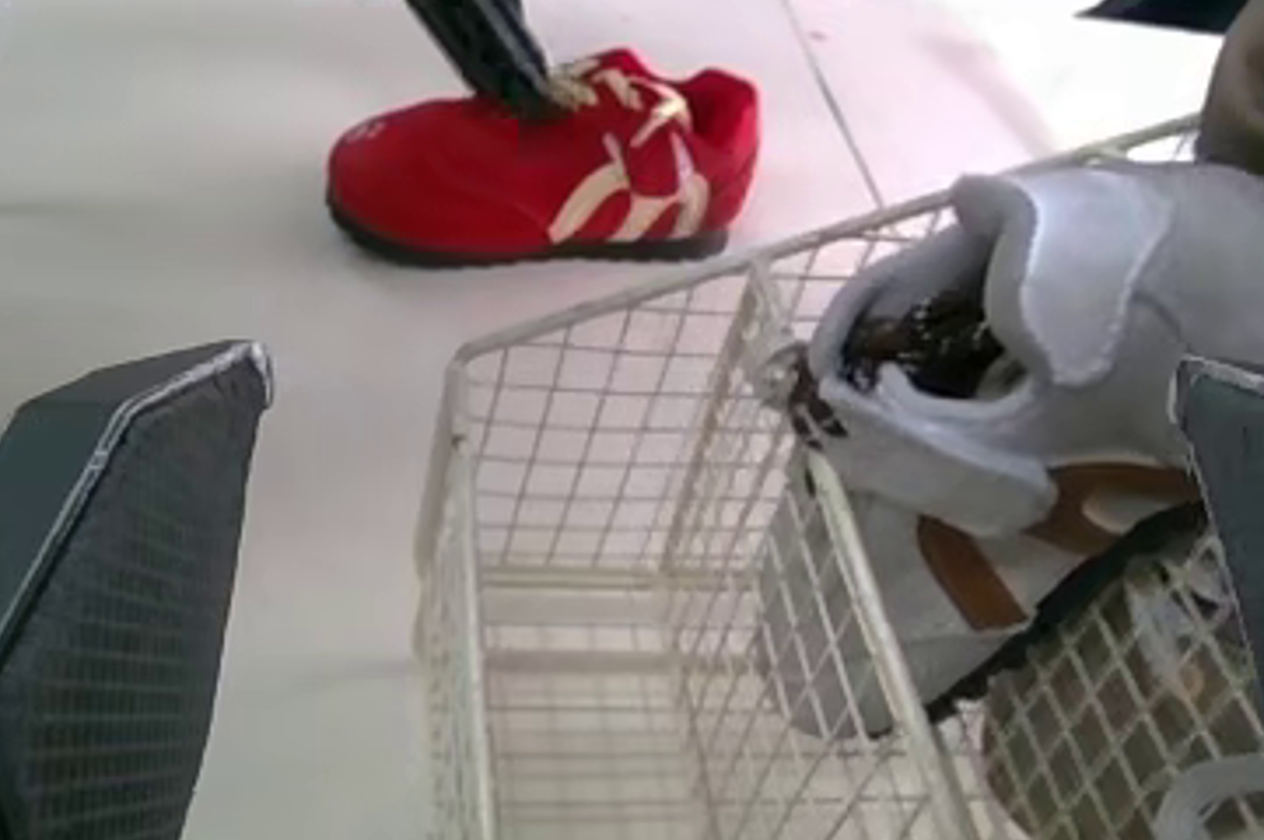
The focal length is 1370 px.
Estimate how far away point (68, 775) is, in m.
0.067
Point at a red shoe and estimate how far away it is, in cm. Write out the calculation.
Position in the image: (635, 176)
Endpoints: (329, 163), (753, 154)
Size in pixels = √((753 - 329)² + (163 - 154)²) = 424 px
Physical size ≈ 15.7 cm
Depth = focal length · physical size / size in pixels = 1370 · 15.7 / 424 = 50.7 cm
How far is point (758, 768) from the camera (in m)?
0.378
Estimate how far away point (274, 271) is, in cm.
49.0
